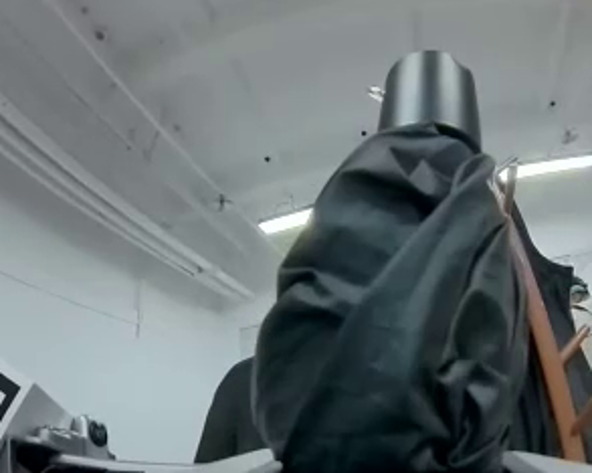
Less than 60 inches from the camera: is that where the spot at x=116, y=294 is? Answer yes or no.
no

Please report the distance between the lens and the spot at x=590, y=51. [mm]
about 2032 millimeters

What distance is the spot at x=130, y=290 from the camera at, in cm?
about 307.8 centimeters

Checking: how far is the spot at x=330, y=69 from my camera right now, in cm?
about 277.8 centimeters

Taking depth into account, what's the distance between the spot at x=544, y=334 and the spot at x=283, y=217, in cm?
about 270.9 centimeters

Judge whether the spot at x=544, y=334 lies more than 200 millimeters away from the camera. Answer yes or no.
yes

